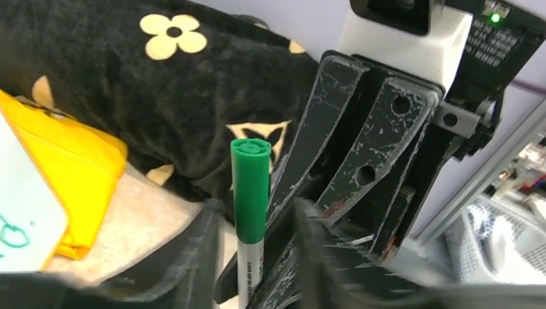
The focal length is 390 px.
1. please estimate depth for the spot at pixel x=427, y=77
It's about 18.0 cm away.
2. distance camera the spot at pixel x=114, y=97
61.4 cm, roughly.
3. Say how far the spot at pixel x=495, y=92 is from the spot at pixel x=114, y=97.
I get 54.7 cm.
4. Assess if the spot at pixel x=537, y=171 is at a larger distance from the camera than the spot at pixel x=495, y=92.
yes
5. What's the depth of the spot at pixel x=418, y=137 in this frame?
I'd estimate 16.8 cm.
